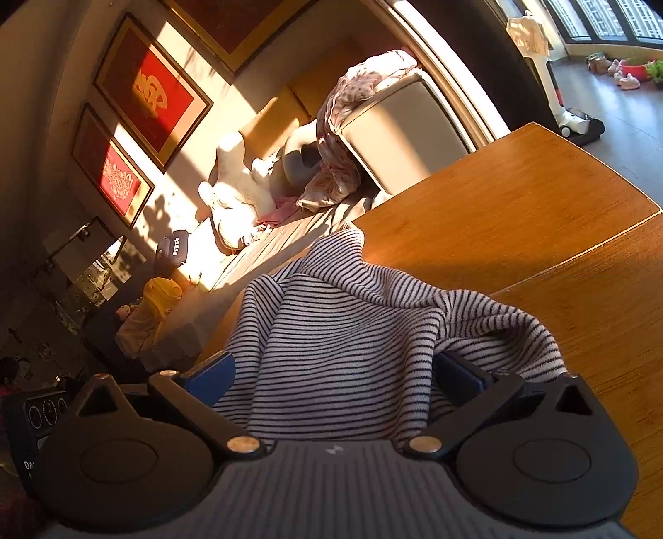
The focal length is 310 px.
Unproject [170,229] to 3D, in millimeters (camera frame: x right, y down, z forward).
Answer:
(-1344, -429, 2267)

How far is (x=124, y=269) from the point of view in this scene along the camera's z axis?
9.461ft

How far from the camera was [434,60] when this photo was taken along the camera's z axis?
746mm

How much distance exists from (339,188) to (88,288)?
10.412ft

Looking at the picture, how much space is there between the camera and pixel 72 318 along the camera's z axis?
216.9 cm

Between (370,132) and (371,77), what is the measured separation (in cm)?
14.9

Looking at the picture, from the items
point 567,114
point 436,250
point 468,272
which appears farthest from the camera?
point 567,114

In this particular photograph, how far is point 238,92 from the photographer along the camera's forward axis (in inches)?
56.38

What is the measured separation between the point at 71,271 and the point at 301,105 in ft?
8.921

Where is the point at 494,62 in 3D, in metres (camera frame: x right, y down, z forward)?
(0.566, -0.773, 0.779)

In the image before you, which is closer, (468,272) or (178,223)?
(468,272)

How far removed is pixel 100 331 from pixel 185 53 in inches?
85.87

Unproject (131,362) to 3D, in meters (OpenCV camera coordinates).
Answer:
(-1.611, 0.643, 2.013)

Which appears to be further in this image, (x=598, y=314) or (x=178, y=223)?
(x=178, y=223)

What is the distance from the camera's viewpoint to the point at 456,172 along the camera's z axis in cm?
34.1

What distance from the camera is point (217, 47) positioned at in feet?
4.121

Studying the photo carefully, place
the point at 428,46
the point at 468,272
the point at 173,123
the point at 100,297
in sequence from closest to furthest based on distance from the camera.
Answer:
the point at 468,272 < the point at 428,46 < the point at 173,123 < the point at 100,297

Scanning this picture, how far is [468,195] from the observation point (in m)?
0.281

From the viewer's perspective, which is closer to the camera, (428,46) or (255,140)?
(428,46)

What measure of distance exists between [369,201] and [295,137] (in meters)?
0.678

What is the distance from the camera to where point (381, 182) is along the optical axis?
27.78 inches

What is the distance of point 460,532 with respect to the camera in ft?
0.110

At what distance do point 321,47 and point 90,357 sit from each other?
2879mm
